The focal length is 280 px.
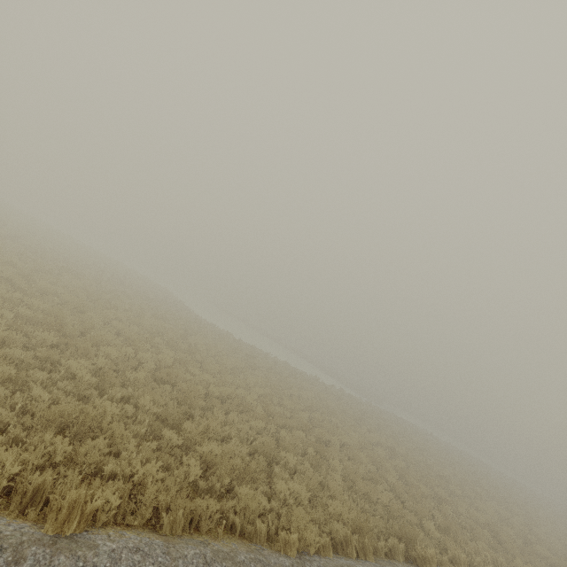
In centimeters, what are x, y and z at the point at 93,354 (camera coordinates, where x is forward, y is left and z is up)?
(886, 594, -223)

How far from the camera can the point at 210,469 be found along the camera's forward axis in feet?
22.6

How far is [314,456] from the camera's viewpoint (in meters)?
9.70

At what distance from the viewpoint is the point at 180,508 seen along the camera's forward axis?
489 centimetres

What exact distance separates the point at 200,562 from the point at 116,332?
10.8m

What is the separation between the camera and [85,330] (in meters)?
10.7

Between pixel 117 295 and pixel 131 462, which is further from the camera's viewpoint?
pixel 117 295

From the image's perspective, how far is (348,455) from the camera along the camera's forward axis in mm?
12914

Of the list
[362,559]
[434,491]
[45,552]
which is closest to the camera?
[45,552]

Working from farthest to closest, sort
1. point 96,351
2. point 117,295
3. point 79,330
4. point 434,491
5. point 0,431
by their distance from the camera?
point 117,295
point 434,491
point 79,330
point 96,351
point 0,431

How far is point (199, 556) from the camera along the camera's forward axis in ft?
13.5

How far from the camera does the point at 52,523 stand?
3510 mm

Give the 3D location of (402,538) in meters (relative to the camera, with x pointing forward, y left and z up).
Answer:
(7.84, -3.30, -7.04)

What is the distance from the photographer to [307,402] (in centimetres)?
1800

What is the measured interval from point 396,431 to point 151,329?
77.0 ft

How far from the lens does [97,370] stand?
8.48m

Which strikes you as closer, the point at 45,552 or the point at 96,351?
the point at 45,552

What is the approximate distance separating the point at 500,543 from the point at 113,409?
1687 centimetres

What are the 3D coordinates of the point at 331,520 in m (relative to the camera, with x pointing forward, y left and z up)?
(6.88, -1.17, -5.75)

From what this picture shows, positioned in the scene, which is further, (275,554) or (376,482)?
(376,482)
